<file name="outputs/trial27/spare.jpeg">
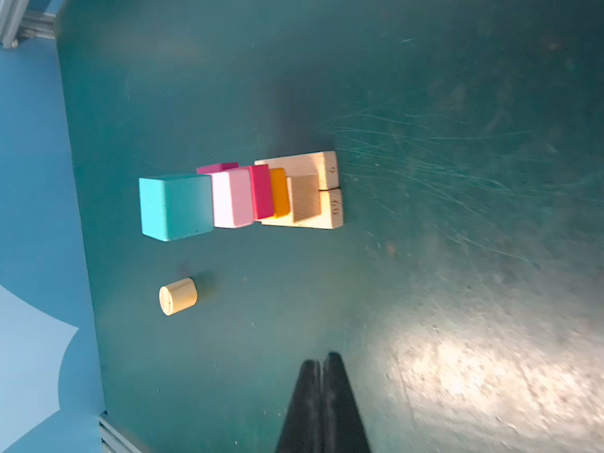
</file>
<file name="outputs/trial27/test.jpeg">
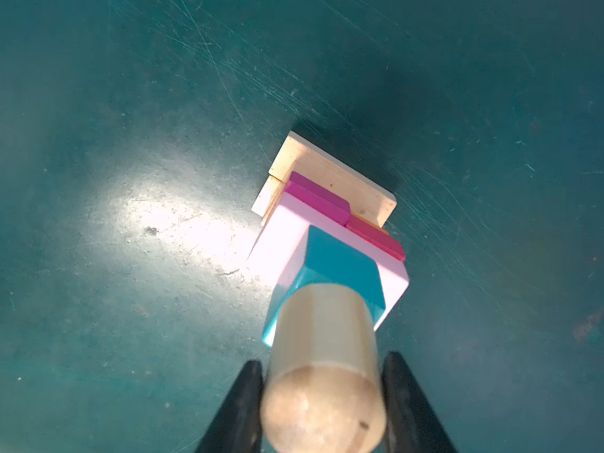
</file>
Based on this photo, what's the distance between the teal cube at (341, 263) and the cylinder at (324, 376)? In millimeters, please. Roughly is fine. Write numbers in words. Forty-six millimetres.
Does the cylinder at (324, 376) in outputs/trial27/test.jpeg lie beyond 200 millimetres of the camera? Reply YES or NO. NO.
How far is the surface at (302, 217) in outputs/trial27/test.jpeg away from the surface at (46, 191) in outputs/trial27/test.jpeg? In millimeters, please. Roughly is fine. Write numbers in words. Two hundred millimetres.
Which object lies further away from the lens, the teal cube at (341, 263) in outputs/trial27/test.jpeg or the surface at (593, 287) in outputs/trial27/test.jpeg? The surface at (593, 287) in outputs/trial27/test.jpeg.
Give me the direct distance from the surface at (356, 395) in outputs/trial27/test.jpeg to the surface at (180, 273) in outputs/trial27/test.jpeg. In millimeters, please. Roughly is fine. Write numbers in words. One hundred ninety-seven millimetres.
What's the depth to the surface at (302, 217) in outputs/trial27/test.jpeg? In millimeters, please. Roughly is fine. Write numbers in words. One hundred thirty-five millimetres.
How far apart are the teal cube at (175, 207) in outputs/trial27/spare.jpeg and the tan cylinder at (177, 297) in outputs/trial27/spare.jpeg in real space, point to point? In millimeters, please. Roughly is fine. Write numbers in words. Two hundred thirty-eight millimetres.
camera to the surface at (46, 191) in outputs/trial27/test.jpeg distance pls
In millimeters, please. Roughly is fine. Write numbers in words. Two hundred forty millimetres.
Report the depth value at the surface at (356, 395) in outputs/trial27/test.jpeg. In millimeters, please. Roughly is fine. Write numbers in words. Eighty-five millimetres.
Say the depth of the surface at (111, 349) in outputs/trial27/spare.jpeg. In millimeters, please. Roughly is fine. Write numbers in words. Six hundred sixty-four millimetres.
